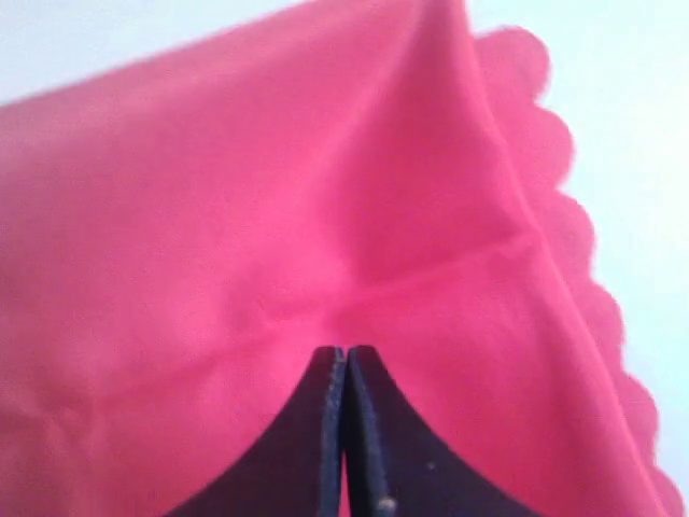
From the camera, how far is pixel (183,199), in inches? 8.6
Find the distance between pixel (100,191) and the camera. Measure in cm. 22.2
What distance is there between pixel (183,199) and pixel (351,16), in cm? 10.4
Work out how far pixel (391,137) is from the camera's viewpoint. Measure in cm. 22.0
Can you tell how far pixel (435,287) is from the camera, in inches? 8.2
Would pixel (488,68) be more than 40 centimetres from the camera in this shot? no
